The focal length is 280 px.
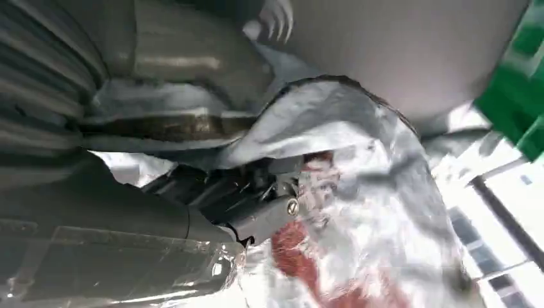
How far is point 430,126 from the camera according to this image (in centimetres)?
35.8

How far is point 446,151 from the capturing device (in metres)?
0.362

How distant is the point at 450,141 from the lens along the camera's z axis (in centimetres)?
36.5

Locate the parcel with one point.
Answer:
(366,187)

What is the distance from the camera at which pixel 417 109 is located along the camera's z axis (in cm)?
31.0

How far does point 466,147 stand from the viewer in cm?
37.1

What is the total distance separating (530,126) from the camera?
0.312m

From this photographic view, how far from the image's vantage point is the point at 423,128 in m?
0.353
